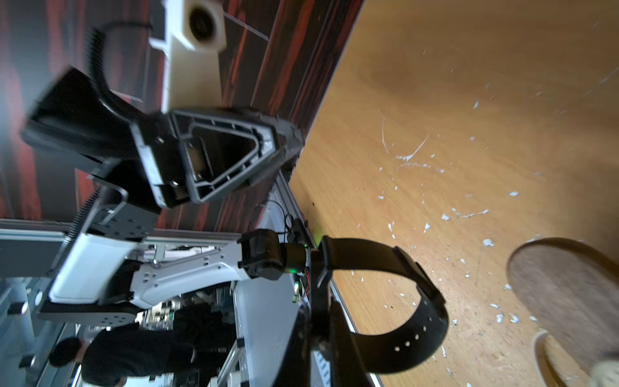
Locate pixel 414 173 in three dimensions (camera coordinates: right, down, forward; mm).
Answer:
(145, -25, 310)

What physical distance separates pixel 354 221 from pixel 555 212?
0.25 meters

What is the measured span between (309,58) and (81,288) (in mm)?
607

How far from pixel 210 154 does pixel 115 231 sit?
0.664 ft

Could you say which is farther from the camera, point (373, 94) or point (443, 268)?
point (373, 94)

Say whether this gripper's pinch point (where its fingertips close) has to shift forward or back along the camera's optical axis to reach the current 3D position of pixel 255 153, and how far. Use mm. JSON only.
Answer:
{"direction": "forward", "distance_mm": 43}

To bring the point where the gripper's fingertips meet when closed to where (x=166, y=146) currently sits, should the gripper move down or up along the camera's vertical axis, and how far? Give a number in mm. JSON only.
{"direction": "up", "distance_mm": 79}

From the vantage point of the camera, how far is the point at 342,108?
0.48 meters

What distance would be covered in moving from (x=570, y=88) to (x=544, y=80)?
2.2 centimetres

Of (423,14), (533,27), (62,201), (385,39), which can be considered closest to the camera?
(533,27)

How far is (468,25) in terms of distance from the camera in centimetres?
27.8

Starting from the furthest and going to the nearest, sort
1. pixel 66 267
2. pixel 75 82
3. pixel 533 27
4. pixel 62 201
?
1. pixel 62 201
2. pixel 66 267
3. pixel 533 27
4. pixel 75 82

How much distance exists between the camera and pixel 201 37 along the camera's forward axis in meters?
0.15

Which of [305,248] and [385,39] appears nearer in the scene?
[385,39]

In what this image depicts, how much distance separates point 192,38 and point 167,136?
64mm

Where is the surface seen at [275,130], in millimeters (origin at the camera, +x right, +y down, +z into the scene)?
(-23, -35, 134)

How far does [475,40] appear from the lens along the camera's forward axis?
26.7 cm

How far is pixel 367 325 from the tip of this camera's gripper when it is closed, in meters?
0.30

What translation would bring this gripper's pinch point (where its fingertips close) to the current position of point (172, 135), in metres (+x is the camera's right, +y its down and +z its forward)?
(-0.096, -0.086, 0.051)

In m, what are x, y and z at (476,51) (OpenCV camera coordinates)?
(0.200, -0.161, 0.266)

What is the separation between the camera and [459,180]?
0.26 meters

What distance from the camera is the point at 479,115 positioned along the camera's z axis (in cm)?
25.2

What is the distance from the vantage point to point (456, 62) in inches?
11.15

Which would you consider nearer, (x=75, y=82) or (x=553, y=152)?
(x=75, y=82)

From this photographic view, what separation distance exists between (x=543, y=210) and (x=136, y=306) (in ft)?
1.85

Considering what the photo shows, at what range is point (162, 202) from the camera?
15.5 cm

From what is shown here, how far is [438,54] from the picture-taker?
30.7 cm
